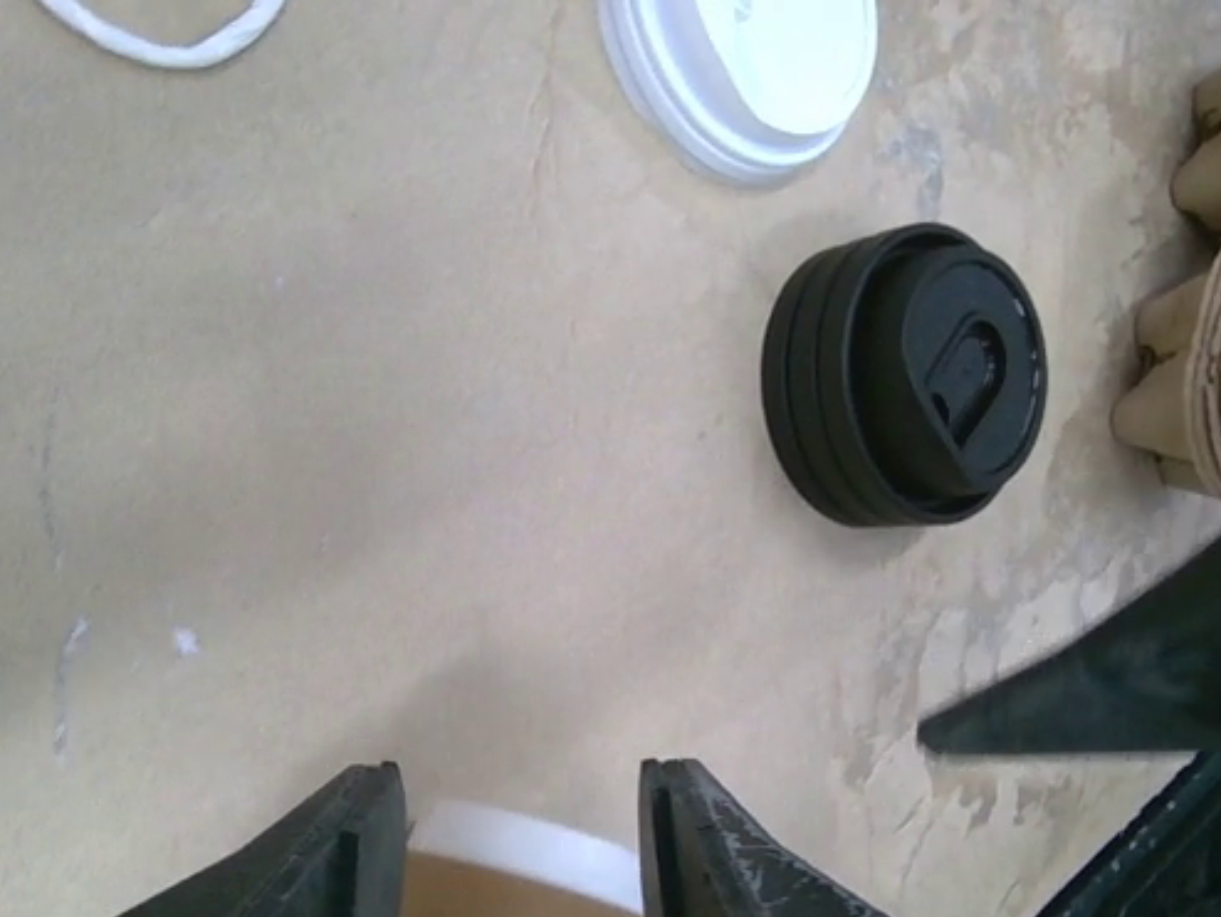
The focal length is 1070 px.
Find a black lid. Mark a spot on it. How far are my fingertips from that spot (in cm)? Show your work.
Where the fingertips would meet: pixel (526, 783), depth ≈ 14.8 cm
Black lid: pixel (903, 371), depth ≈ 28.8 cm
Forward = object depth − fingertip depth = 28.8 − 14.8 = 14.0 cm
Right of the fingertips ≈ 9.5 cm
Down from the fingertips ≈ -8.8 cm
Straight-line distance = √(forward² + right² + down²) = √(14.0² + 9.5² + (-8.8)²) = 19.1 cm
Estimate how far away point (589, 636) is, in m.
0.286
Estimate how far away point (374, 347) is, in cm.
24.8
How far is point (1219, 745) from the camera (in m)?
0.224
